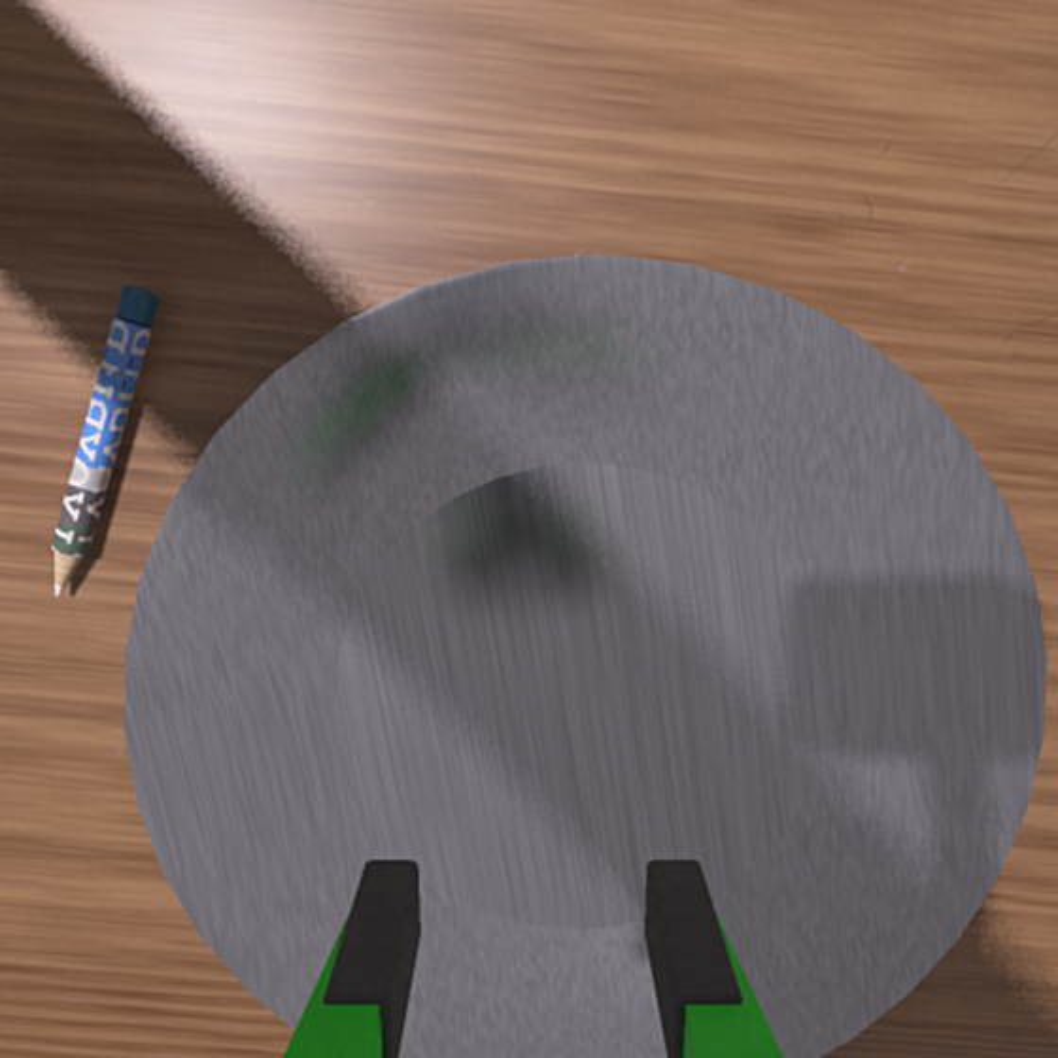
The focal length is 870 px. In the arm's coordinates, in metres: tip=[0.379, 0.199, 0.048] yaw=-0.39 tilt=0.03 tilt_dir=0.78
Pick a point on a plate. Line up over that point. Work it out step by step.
Plate: at (588, 658)
Going straight down, the gripper lands at: (527, 672)
Gap right in the image ≈ 0.018 m
Gap up in the image ≈ 0.004 m
Image right, in the arm's axes = (cos(yaw), sin(yaw)) = (cos(-0.39), sin(-0.39)) = (0.925, -0.380)
Image up, in the arm's axes = (-sin(yaw), cos(yaw)) = (0.380, 0.925)
Move = gap right × image right + gap up × image up = 0.018 × (0.925, -0.380) + 0.004 × (0.380, 0.925) = (0.018, -0.003) m
New position = tip + move = (0.379, 0.199) + (0.018, -0.003) = (0.397, 0.196) m
Length of the move = √(0.018² + (-0.003)²) = 0.018 m
Lined up to begin with (within 0.02 m)? 0.018 < 0.02, so yes
